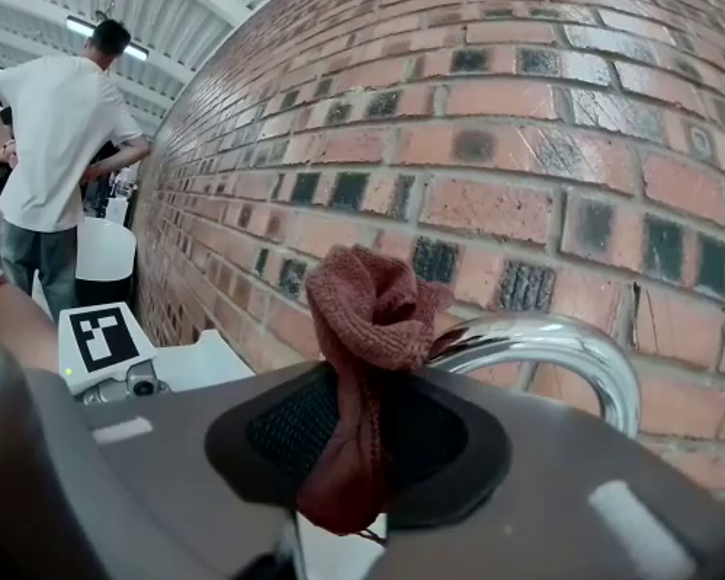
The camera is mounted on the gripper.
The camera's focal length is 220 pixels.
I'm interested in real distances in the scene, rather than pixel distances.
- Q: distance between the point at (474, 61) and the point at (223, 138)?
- 63.7 cm
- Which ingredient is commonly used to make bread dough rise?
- Yeast
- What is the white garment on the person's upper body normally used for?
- Clothing the upper body
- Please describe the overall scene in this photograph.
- A wide-angle view shows a reddish knitted fabric item at a dark gripper in front of a brick wall, with a curved, shiny metal tube nearby. On the left, a person stands facing away, near a white panel bearing a black-and-white square marker. A light-coloured ceiling with a bright lamp is visible above.
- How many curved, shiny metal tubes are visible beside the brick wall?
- There is one curved, shiny metal tube.
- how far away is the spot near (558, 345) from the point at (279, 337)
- 30.0 cm
